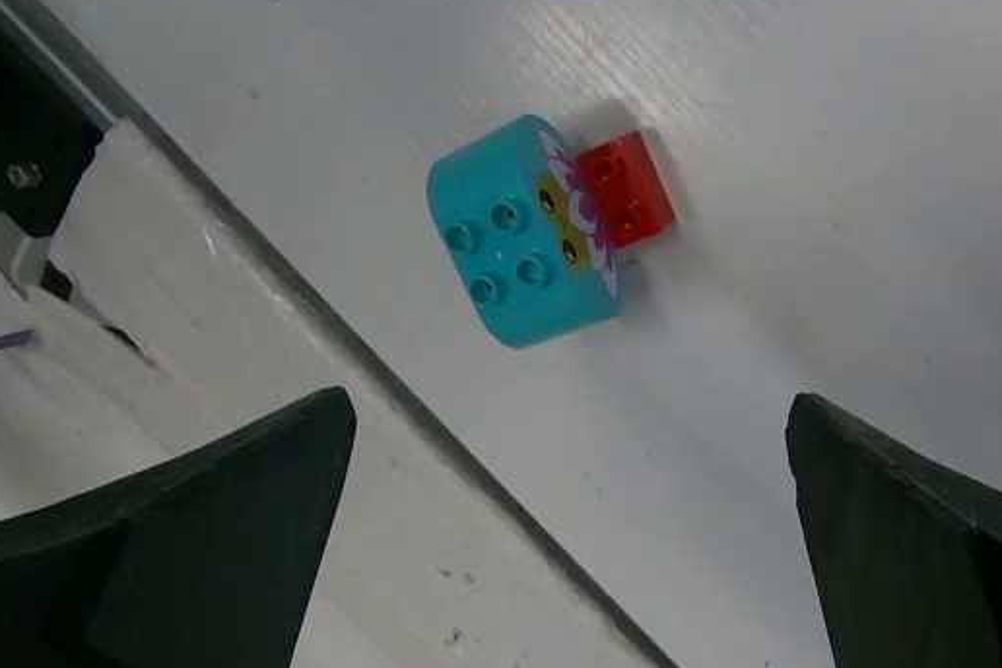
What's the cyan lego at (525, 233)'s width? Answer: about 4.6 cm
